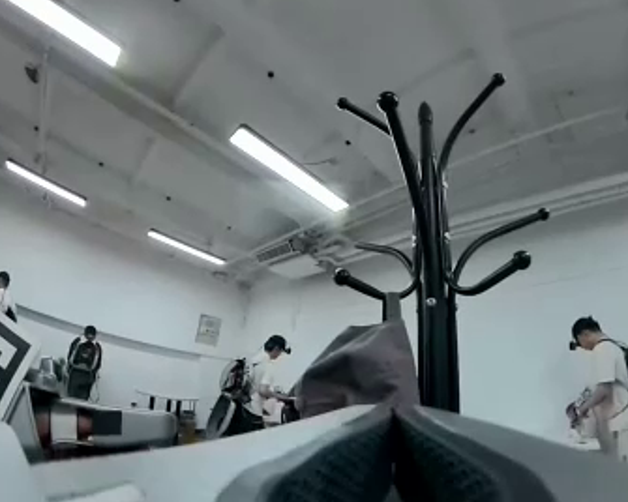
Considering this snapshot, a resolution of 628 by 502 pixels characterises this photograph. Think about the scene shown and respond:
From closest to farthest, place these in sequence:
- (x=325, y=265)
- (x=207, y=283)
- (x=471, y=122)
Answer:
(x=471, y=122) < (x=325, y=265) < (x=207, y=283)

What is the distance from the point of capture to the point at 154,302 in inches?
201.58

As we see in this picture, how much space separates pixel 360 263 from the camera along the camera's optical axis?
13.683 feet

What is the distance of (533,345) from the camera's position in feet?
6.54

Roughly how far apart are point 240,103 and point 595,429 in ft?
14.32

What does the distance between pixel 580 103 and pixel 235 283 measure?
21.632ft

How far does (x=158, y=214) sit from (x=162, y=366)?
2.62m

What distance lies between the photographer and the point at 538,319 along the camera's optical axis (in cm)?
203.7

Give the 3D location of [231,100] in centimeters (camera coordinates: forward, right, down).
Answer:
(291.7, -93.4, -158.6)

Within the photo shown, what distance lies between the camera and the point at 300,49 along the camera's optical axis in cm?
235.0

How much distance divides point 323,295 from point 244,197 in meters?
1.89

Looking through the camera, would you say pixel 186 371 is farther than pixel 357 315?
Yes

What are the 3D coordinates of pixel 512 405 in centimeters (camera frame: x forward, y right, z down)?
(192.4, 172.7, 144.0)

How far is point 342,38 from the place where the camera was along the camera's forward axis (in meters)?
2.19

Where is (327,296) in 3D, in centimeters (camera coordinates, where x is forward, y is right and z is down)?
(444.4, 19.2, 71.9)

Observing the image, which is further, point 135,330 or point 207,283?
point 207,283

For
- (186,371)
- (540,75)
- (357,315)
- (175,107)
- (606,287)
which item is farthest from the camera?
(186,371)

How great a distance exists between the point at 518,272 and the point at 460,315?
0.79 m

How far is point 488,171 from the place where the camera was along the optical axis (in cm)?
276.5

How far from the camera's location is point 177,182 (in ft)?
13.28

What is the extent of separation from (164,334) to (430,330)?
5.74 m

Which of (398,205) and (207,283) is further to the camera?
(207,283)

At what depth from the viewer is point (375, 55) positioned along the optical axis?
2279 mm
